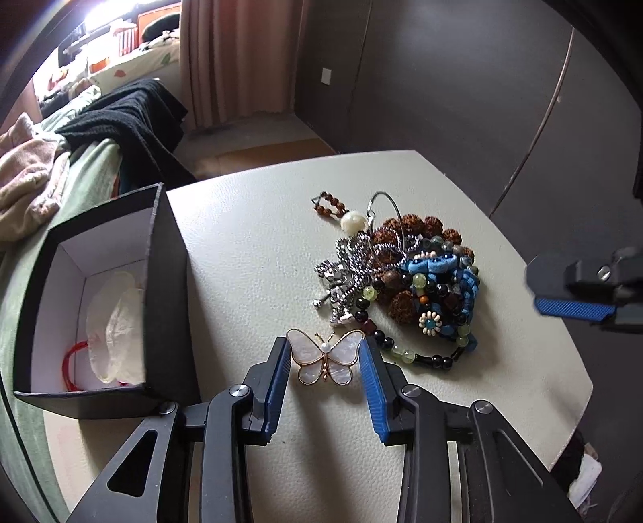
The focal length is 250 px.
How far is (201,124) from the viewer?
1.10 metres

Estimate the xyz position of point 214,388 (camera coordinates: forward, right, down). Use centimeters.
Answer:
(11.3, -5.8, 5.8)

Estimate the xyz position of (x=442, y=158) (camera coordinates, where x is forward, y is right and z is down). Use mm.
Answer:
(586, 340, -346)

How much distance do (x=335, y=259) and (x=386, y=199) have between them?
0.289 feet

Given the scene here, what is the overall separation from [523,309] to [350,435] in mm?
174

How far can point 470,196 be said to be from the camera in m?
0.55

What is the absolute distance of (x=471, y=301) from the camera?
0.418ft

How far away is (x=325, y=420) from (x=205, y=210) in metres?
0.18

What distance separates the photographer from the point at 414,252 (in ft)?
0.52

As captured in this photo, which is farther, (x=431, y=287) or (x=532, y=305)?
(x=532, y=305)

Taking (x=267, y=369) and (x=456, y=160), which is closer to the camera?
(x=267, y=369)

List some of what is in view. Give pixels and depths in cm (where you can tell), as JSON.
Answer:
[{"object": "open black box", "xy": [97, 306]}, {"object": "black garment", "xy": [133, 117]}, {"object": "pearly butterfly brooch", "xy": [324, 357], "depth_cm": 12.4}, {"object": "white table", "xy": [257, 225], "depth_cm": 17.9}]

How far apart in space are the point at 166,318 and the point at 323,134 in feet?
4.33

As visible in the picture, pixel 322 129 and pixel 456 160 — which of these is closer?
pixel 456 160

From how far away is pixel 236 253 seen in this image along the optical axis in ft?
0.54

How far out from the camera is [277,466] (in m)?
0.09

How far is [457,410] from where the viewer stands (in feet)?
0.23

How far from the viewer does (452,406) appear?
0.07m
